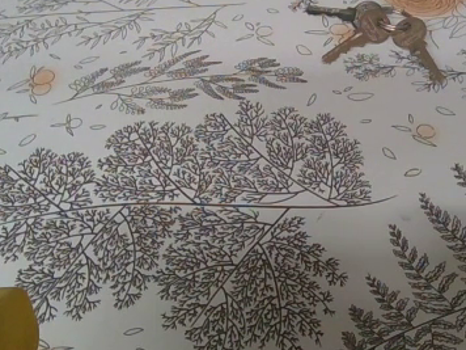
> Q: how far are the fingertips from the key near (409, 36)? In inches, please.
7.1
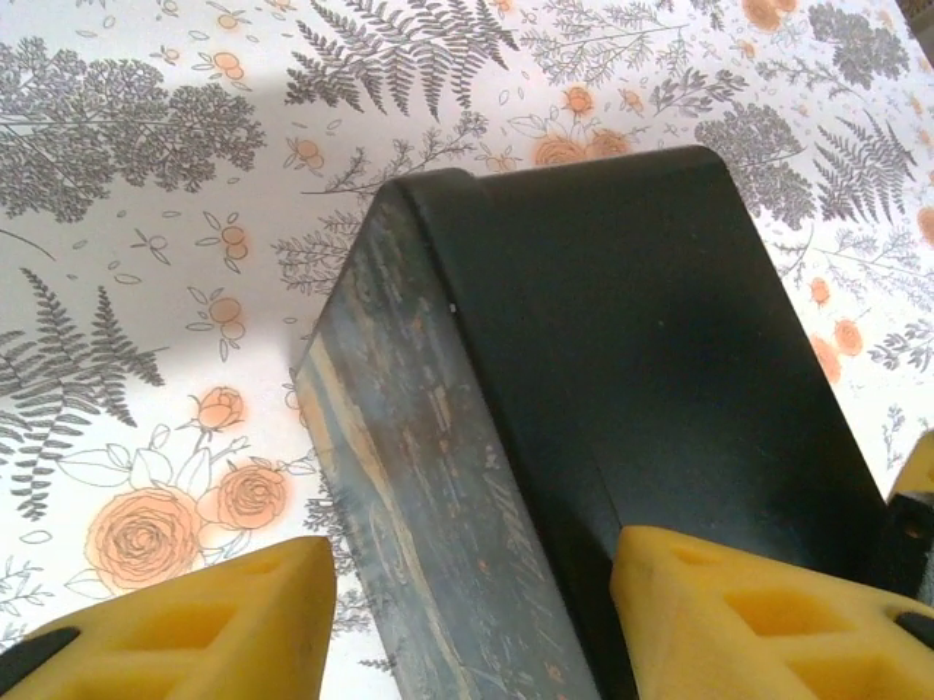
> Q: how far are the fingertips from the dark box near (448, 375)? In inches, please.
1.4
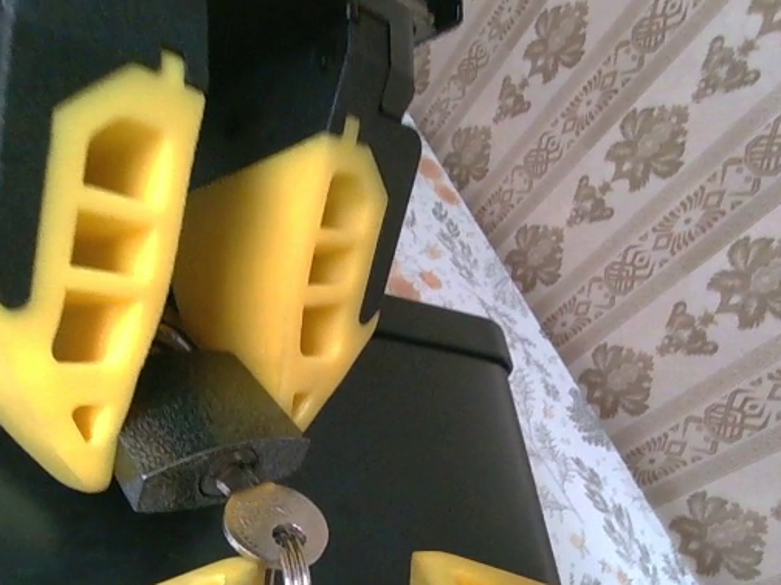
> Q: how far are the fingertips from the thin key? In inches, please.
0.6
